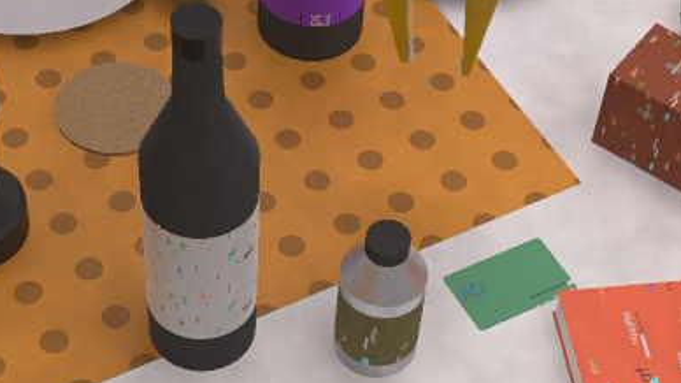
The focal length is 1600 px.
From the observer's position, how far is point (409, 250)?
1059 mm

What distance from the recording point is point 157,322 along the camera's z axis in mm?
1091

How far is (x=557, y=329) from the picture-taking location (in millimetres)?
1152

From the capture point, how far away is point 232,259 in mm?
1025

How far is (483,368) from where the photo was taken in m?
1.128

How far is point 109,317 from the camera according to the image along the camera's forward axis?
1.137 meters

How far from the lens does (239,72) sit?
129.8 cm
